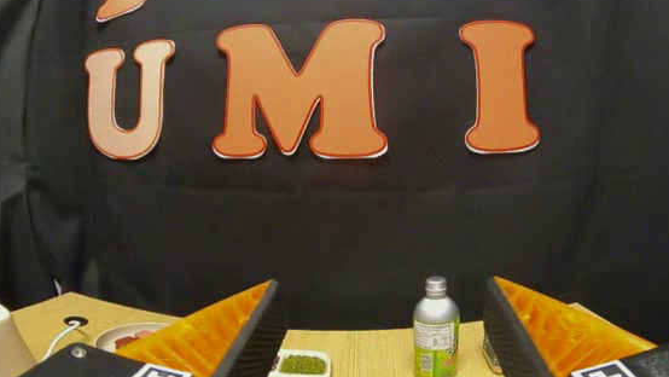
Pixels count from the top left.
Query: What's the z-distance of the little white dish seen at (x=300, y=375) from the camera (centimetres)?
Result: 54.3
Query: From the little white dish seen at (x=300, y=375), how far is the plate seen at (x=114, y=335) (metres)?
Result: 0.366
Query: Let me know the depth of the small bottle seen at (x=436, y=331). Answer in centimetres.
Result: 49.0
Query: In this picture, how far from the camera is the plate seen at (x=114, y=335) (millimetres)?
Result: 619
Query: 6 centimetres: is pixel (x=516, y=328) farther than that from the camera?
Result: Yes
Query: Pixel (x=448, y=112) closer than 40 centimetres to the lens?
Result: No
